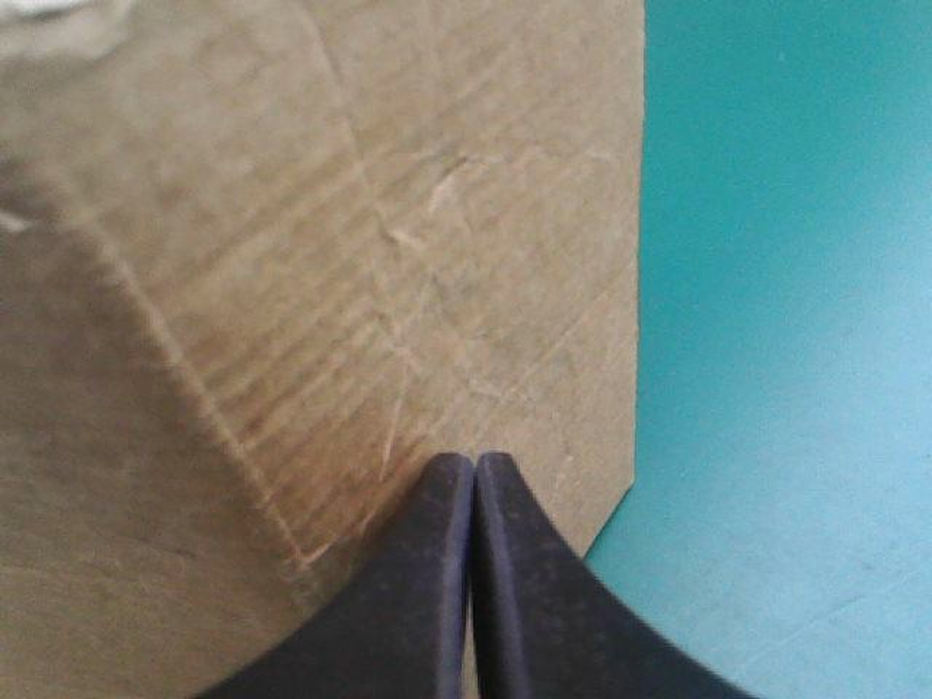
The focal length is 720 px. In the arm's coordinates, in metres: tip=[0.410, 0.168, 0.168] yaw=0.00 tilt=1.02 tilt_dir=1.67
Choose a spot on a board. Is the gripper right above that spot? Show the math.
Board: at (293, 291)
Going straight down, the gripper lands at: (524, 648)
Error right in the picture ≈ -0.012 m
Error up in the picture ≈ 0.001 m
Picture right, in the arm's axes = (cos(yaw), sin(yaw)) = (cos(0.00), sin(0.00)) = (1.000, 0.000)
Picture up, in the arm's axes = (-sin(yaw), cos(yaw)) = (0.000, 1.000)
Move = error right × picture right + error up × picture up = -0.012 × (1.000, 0.000) + 0.001 × (0.000, 1.000) = (-0.012, 0.001) m
New position = tip + move = (0.410, 0.168) + (-0.012, 0.001) = (0.398, 0.169) m
Distance to move = √((-0.012)² + 0.001²) = 0.012 m
Lined up (within 0.02 m)? 0.012 < 0.02, so yes
